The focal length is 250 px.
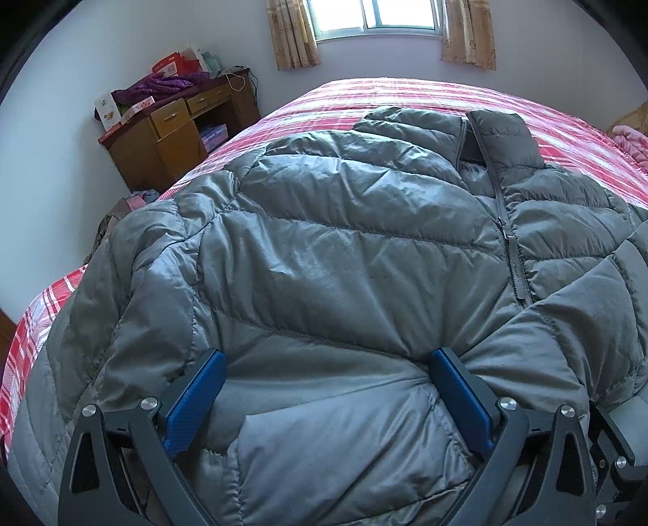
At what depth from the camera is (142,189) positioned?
4.040 feet

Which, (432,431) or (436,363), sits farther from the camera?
(436,363)

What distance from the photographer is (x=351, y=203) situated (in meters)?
0.130

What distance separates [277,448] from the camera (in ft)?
0.214

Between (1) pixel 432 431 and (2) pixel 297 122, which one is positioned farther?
(2) pixel 297 122

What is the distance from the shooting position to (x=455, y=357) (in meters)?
0.085

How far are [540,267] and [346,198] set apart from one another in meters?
0.117

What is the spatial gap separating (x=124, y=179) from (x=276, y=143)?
1.755 meters

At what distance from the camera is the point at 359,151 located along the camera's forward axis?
6.35 inches

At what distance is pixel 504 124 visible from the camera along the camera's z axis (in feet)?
0.521

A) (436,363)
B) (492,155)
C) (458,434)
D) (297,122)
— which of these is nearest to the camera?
(458,434)

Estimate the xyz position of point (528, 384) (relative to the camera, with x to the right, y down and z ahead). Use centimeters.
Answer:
(7.8, 4.1, 6.6)

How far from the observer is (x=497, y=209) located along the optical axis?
0.138 meters

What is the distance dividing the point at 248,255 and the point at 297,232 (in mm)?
26

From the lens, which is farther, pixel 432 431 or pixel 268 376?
pixel 268 376

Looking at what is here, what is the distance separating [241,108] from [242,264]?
6.631 ft

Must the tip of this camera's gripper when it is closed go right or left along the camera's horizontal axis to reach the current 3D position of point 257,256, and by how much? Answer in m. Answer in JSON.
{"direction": "left", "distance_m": 0.031}

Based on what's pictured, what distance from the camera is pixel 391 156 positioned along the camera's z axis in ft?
0.516

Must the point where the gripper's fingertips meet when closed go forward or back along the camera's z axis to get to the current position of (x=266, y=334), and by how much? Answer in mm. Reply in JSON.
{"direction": "back", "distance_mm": 30}

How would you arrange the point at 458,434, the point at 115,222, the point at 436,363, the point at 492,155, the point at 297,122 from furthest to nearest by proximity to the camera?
the point at 115,222
the point at 297,122
the point at 492,155
the point at 436,363
the point at 458,434

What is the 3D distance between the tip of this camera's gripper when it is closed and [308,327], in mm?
35

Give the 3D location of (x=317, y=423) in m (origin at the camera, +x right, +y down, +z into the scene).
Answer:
(-0.003, 0.048, 0.073)

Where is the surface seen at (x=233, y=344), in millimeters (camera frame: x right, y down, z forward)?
(-39, 28, 99)

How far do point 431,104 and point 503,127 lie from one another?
0.323 meters

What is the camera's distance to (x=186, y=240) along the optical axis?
111 millimetres

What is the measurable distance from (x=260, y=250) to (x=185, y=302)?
41 mm

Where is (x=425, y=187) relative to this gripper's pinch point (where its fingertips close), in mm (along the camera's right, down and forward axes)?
(61, -90, 6)
